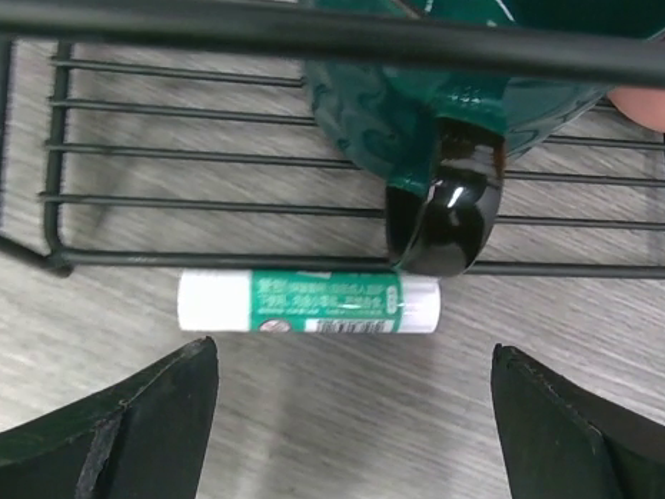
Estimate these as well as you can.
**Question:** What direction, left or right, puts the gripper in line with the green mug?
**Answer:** right

